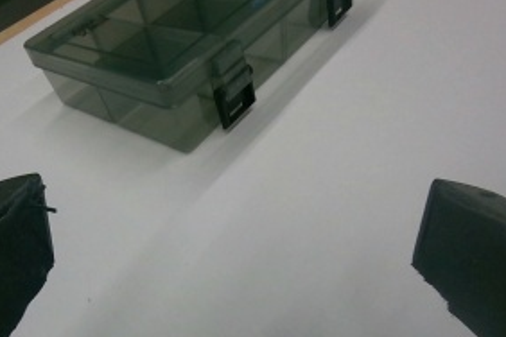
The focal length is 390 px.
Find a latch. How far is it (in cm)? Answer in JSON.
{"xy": [232, 70], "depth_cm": 19.9}
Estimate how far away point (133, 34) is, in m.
0.24
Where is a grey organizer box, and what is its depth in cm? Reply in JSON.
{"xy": [171, 69], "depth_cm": 18.6}
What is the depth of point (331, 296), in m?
0.14
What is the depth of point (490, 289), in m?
0.07
